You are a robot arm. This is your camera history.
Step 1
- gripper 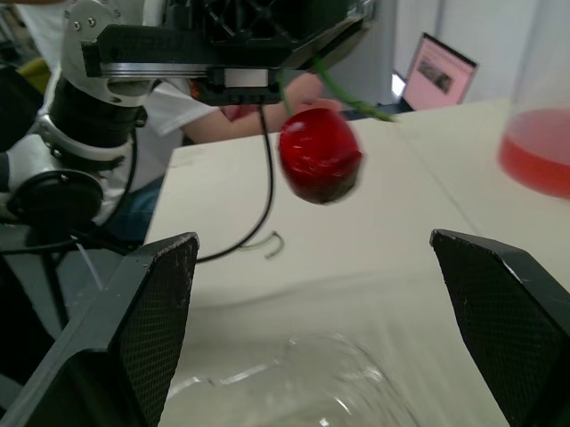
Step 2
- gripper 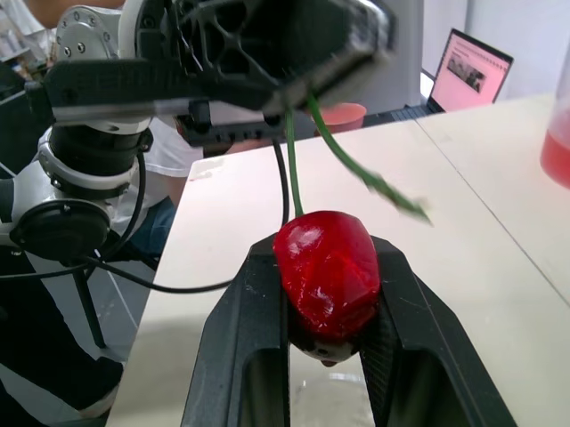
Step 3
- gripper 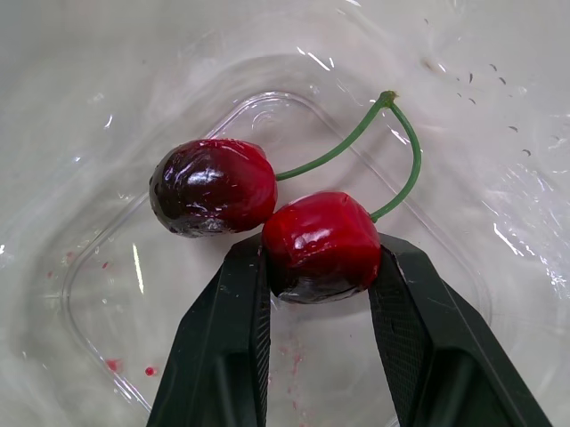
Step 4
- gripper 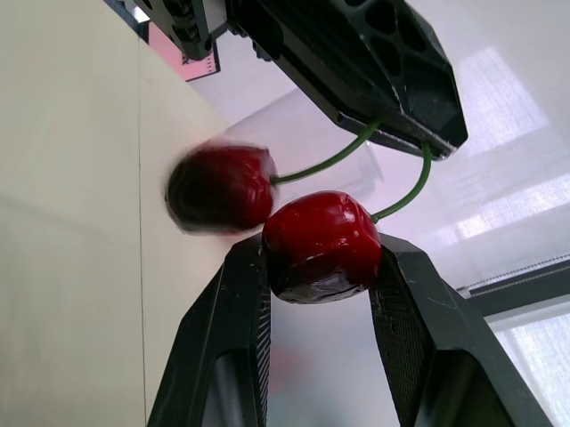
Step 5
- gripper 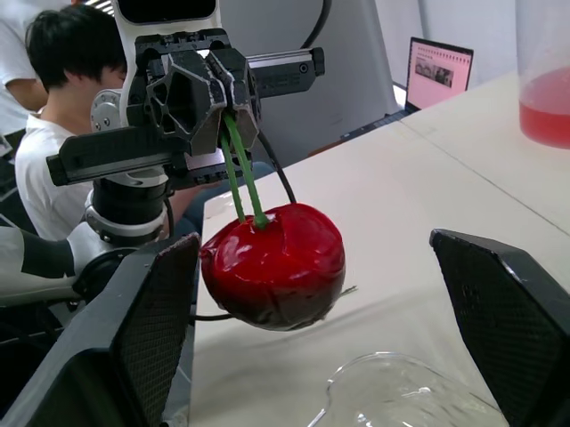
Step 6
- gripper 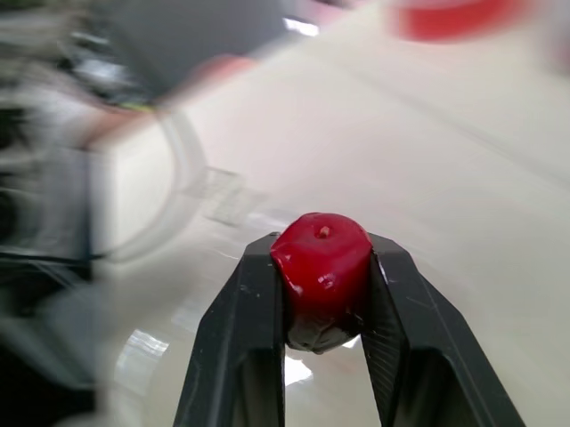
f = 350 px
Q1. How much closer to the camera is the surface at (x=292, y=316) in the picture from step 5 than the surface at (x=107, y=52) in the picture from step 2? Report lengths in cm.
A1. 10.0 centimetres.

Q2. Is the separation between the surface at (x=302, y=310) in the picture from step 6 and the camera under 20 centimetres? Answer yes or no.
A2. Yes.

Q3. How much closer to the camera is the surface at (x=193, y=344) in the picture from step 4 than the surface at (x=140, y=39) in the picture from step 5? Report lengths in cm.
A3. 8.7 centimetres.

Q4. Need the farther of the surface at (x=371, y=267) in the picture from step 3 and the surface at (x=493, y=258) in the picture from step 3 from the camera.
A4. The surface at (x=493, y=258) in the picture from step 3.

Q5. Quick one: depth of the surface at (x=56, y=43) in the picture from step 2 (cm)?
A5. 20.0 centimetres.

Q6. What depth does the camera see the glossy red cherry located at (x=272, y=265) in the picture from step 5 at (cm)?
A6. 8.2 centimetres.

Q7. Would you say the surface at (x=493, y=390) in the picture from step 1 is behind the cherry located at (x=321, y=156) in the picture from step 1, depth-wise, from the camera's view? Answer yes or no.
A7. No.

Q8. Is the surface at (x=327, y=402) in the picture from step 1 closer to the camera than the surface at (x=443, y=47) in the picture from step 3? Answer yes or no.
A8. No.

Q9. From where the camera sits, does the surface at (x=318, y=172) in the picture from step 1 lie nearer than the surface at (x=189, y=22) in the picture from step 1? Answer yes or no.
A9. Yes.

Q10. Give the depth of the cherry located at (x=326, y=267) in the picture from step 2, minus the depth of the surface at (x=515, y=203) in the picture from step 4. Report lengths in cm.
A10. -56.8 centimetres.

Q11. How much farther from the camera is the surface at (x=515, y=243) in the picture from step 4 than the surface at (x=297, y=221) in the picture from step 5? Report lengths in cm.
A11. 53.3 centimetres.

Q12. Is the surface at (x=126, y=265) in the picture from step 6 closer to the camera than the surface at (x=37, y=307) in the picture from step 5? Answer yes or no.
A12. No.

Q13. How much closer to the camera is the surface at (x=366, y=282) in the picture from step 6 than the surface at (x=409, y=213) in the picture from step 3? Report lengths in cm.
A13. 3.6 centimetres.

